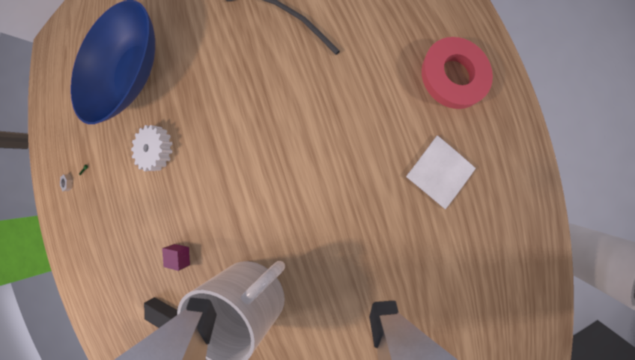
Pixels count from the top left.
To grab the block near (x=158, y=312), do I steer left or right?
1. left
2. right
1
Up or down, and how much, to bring the fingers in line with the mug near (x=254, y=313) in the wrist camera picture?
1. up: 4 in
2. down: 4 in
2
How far should the hand move laterally to line up with the bowl near (x=112, y=62)?
1. right: 11 in
2. left: 11 in
2
